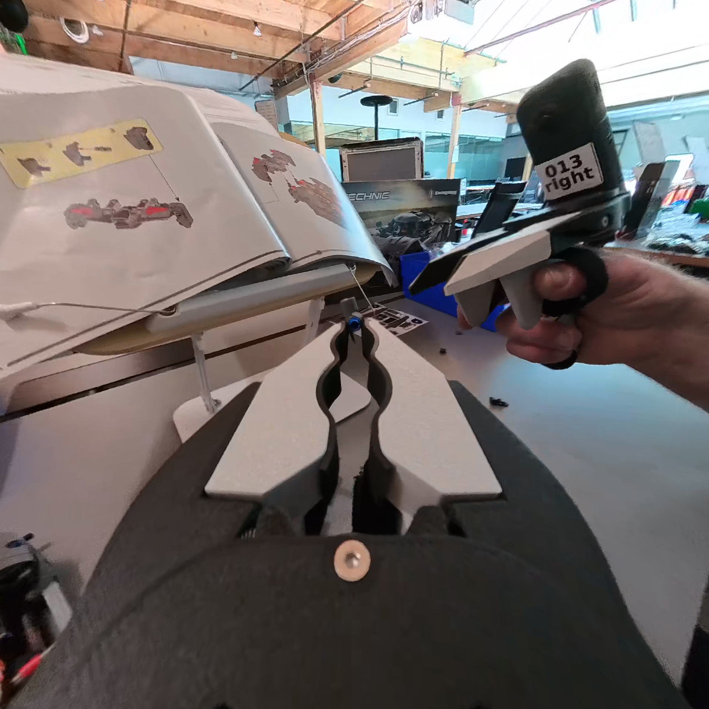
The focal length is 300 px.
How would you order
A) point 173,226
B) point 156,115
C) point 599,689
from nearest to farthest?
1. point 599,689
2. point 173,226
3. point 156,115

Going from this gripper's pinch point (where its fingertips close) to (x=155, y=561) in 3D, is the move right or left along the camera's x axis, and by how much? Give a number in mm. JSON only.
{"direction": "left", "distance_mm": 35}

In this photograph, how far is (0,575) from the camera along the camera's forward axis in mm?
192

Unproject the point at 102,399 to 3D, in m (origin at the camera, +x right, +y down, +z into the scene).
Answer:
(-0.357, 0.064, 0.422)

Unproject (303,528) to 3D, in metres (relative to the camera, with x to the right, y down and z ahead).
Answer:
(-0.043, 0.148, 0.254)

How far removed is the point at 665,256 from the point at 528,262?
5.193 ft

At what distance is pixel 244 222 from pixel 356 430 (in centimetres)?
24.9

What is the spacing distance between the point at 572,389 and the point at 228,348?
0.556 metres

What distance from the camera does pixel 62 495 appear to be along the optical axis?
290 millimetres

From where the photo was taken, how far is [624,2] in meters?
3.895

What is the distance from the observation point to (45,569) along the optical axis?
0.214m

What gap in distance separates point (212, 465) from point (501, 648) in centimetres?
6.2

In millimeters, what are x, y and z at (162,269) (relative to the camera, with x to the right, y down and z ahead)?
(-146, -65, 227)

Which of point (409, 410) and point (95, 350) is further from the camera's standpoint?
point (95, 350)

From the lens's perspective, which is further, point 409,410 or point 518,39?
point 518,39

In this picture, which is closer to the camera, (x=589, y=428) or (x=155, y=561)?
(x=155, y=561)

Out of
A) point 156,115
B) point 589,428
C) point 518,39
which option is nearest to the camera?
point 156,115

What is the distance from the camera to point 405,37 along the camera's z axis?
4032 millimetres

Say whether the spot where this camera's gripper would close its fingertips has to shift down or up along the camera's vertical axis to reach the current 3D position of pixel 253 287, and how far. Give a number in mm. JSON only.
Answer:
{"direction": "up", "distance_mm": 45}

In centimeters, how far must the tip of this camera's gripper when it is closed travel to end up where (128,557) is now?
11.8

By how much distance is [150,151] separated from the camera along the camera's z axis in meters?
0.246

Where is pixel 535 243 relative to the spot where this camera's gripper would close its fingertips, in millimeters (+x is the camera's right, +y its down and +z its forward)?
(98, -44, 9)

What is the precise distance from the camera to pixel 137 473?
12.17 inches

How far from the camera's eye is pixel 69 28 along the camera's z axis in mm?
4301

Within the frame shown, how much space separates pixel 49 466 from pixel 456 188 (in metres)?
0.889

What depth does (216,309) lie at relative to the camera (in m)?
0.251

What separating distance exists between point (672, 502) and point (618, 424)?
10.5cm
